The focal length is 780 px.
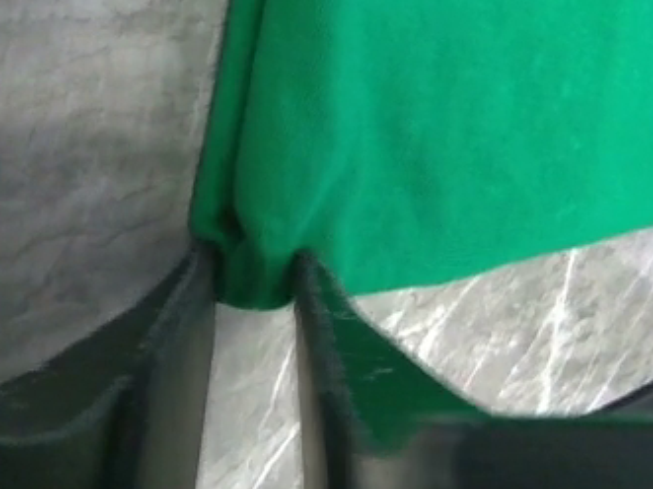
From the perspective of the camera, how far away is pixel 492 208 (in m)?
0.192

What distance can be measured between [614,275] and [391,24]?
17.8 cm

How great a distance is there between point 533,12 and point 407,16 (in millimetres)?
40

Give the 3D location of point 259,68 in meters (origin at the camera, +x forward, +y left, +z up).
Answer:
(0.136, 0.012, 0.032)

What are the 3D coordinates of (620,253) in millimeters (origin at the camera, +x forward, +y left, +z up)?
(285, -106, -3)

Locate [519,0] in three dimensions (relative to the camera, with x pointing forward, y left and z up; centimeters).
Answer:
(17.0, -4.3, 5.4)

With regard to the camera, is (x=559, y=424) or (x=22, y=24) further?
(x=22, y=24)

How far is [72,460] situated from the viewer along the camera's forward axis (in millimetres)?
71

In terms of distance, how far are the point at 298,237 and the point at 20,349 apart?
5.5 centimetres

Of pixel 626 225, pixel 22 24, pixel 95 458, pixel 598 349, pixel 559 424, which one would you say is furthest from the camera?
pixel 598 349

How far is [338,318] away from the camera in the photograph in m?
0.113

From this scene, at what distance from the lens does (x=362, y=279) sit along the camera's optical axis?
6.88 inches

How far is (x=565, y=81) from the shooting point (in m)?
0.192

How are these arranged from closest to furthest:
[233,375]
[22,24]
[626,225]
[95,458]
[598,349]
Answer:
[95,458], [22,24], [233,375], [626,225], [598,349]

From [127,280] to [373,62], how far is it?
0.207ft

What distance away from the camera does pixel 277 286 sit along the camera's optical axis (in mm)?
155

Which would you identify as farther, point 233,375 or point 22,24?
point 233,375

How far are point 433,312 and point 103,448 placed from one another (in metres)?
0.146

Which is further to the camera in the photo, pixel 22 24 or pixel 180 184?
pixel 180 184

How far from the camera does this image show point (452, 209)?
182mm

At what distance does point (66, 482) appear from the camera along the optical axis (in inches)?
2.72

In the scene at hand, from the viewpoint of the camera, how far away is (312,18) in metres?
0.133

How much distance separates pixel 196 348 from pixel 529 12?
0.344 feet
